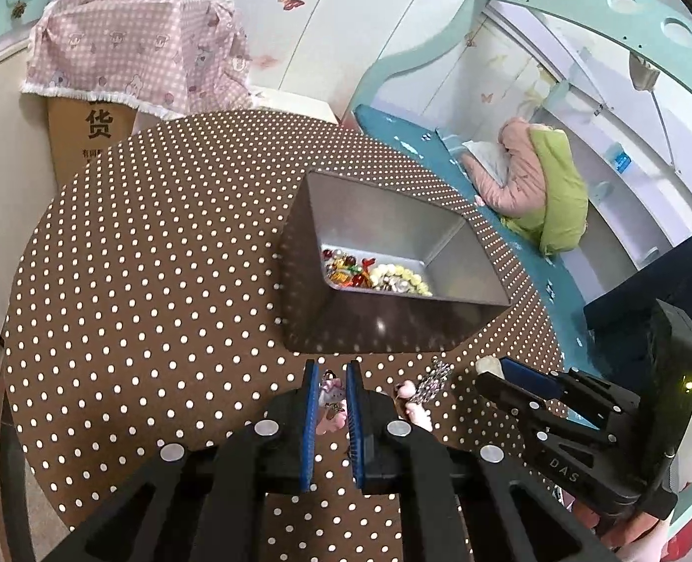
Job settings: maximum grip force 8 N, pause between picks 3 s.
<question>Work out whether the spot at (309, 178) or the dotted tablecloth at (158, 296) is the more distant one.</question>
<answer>the spot at (309, 178)</answer>
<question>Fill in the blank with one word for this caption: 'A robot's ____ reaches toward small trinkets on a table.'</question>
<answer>Gripper</answer>
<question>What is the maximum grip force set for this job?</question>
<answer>The maximum grip force is set to 8 N.</answer>
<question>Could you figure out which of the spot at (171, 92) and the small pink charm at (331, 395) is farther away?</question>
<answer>the spot at (171, 92)</answer>
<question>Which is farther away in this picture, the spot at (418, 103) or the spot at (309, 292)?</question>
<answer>the spot at (418, 103)</answer>
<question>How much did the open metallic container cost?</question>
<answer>The photo can't tell us what the container cost.</answer>
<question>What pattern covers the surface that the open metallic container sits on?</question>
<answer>It is brown with white dots.</answer>
